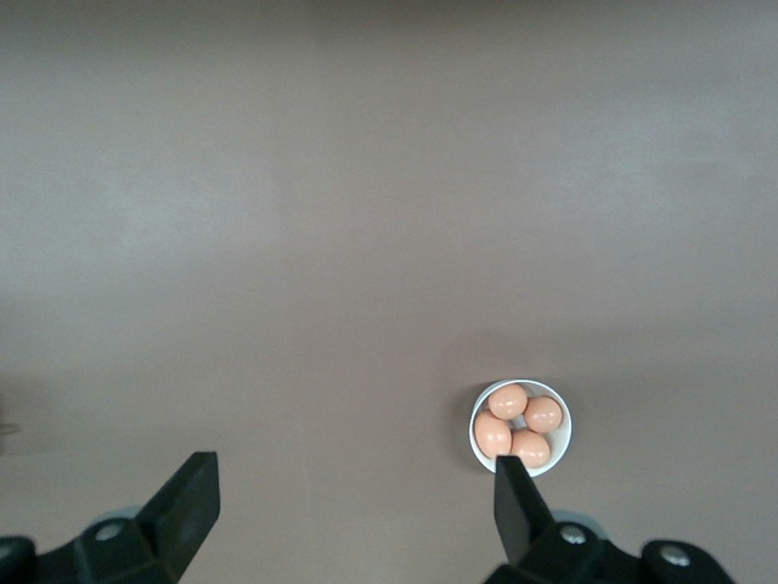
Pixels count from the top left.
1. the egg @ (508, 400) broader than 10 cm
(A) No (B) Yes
A
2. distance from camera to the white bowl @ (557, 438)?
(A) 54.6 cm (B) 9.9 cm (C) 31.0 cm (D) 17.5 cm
A
